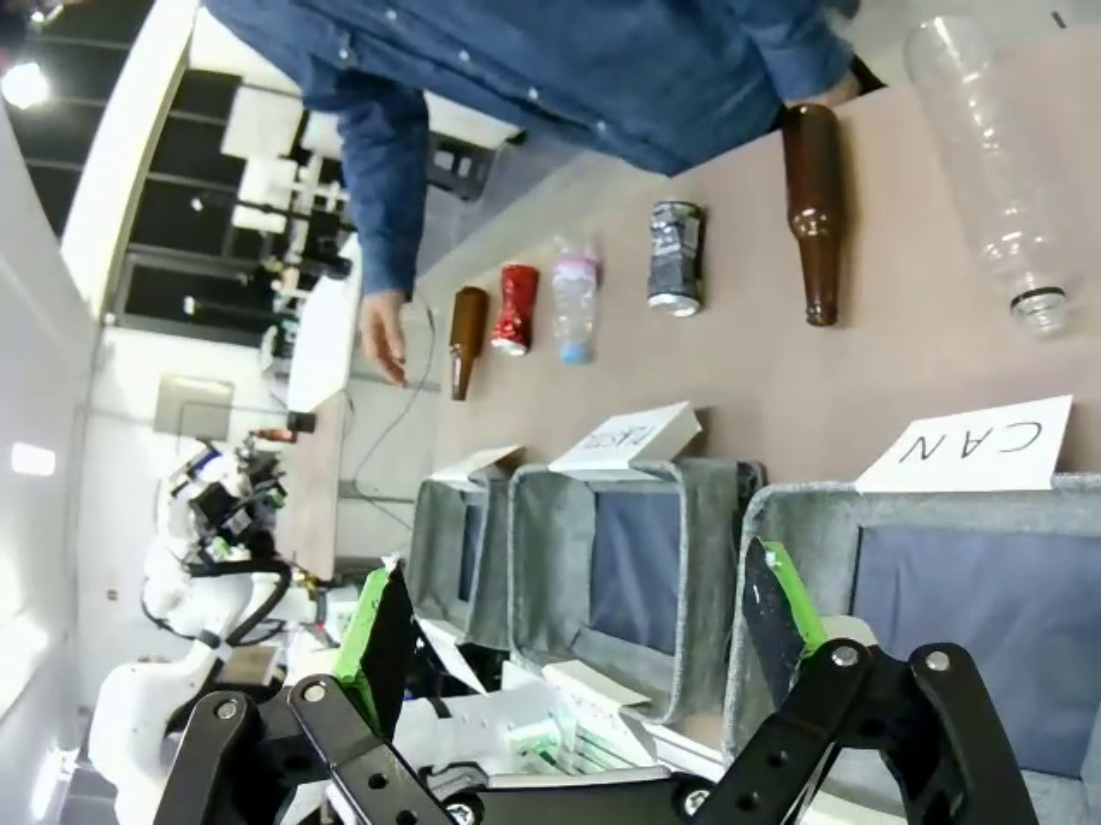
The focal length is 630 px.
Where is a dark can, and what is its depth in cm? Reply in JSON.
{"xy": [675, 258], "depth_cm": 59.8}
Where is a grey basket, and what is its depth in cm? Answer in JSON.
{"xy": [826, 537], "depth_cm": 42.7}
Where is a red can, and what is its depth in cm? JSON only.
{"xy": [518, 308], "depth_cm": 87.1}
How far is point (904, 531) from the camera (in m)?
0.386
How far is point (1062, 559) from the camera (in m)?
0.272
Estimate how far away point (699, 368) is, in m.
0.620
